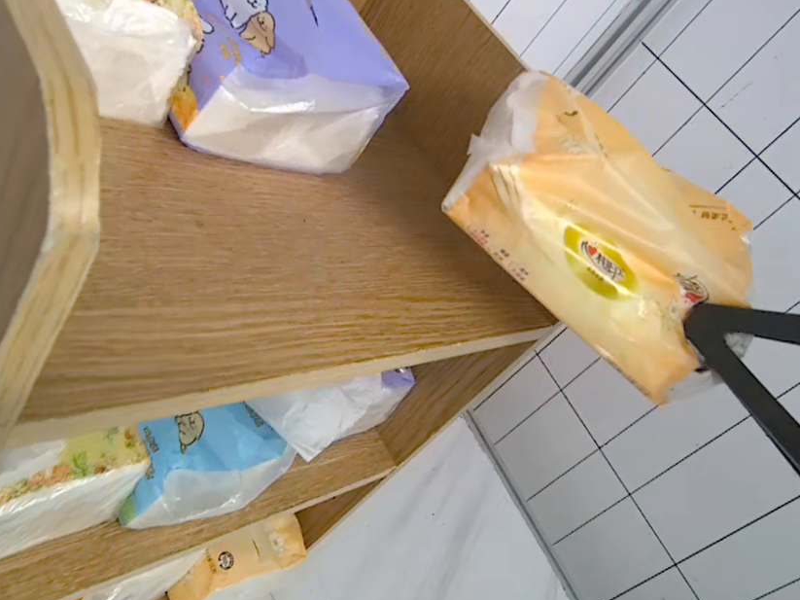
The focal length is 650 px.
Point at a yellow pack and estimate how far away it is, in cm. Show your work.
Pixel: (620, 243)
Endpoints: (480, 133), (694, 304)
Span in the image = √((694 − 480)² + (304 − 133)²) = 274 px
Real span ≈ 10.5 cm
Depth = focal length × real span / span in the image = 650 × 10.5 / 274 = 24.9 cm
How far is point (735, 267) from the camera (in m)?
0.268
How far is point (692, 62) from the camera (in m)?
0.748
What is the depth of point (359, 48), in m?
0.296
